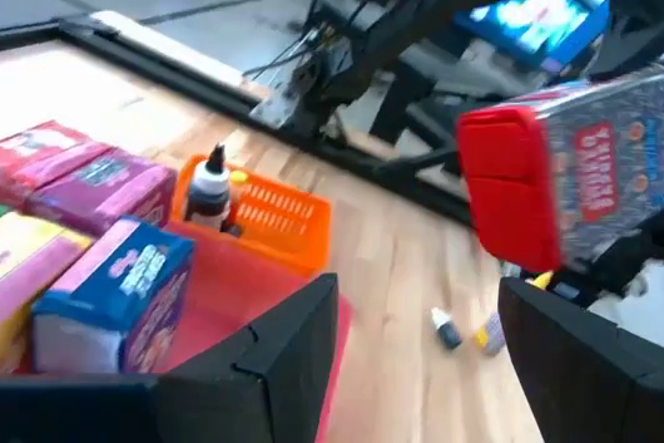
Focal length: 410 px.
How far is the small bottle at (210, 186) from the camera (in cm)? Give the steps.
Physical size: about 2.9 cm
Edge pixels: (191, 184), (228, 188)
Apparent size = sqrt((228 - 191)^2 + (188 - 184)^2) = 37 px
Distance = focal length * physical size / apparent size = 410 * 2.9 / 37 = 32.1 cm
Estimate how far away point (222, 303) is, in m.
0.349
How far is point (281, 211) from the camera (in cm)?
45.0
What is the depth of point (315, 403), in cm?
8.5
